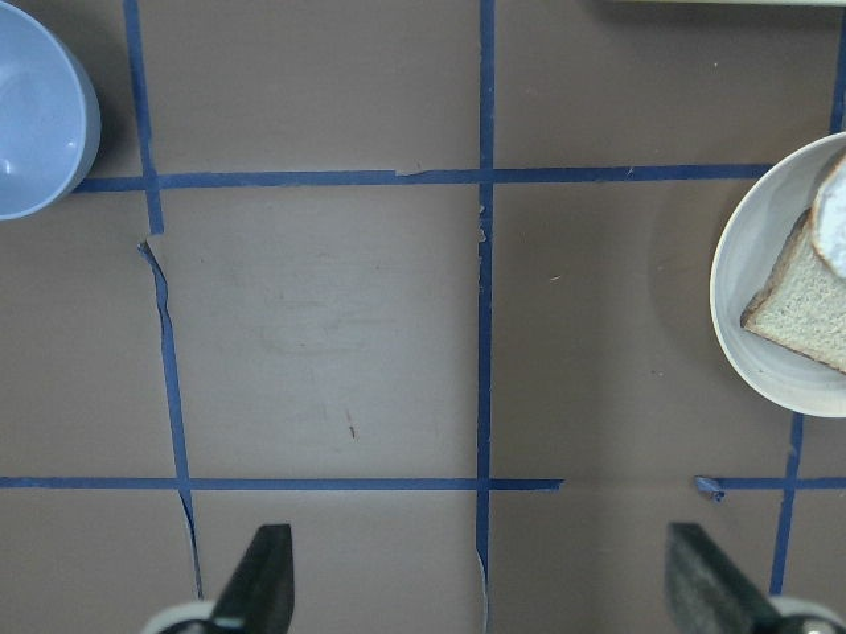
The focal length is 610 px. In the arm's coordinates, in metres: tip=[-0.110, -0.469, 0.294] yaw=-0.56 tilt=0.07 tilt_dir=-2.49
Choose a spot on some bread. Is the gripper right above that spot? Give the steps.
Bread: pixel (797, 311)
Where the gripper would land: (455, 322)
Error right in the picture ≈ 0.240 m
Error up in the picture ≈ 0.007 m
Picture right, in the arm's axes = (cos(yaw), sin(yaw)) = (cos(-0.56), sin(-0.56)) = (0.847, -0.531)
Picture up, in the arm's axes = (-sin(yaw), cos(yaw)) = (0.531, 0.847)
Move = error right · picture right + error up · picture up = 0.240 · (0.847, -0.531) + 0.007 · (0.531, 0.847) = (0.207, -0.122) m
Goal = tip + move = (-0.110, -0.469) + (0.207, -0.122) = (0.097, -0.591) m
Distance to move = √(0.207² + (-0.122)²) = 0.240 m
Lined up (within 0.02 m)? 0.240 ≥ 0.02, so no
